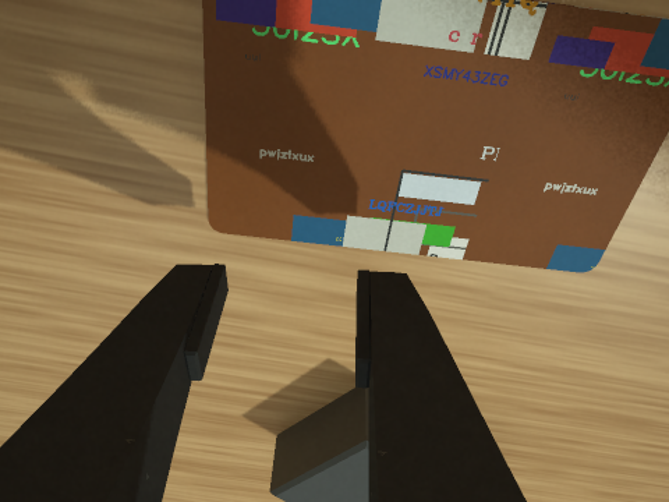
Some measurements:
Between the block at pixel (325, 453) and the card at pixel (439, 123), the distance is 8.9 centimetres.
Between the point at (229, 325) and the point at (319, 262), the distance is 3.1 centimetres.
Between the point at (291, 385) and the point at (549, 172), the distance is 8.7 centimetres.
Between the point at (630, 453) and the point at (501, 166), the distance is 11.4 centimetres.
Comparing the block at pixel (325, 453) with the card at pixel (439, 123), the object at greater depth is the block.
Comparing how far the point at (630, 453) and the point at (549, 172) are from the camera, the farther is the point at (630, 453).
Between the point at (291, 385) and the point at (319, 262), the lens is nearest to the point at (319, 262).
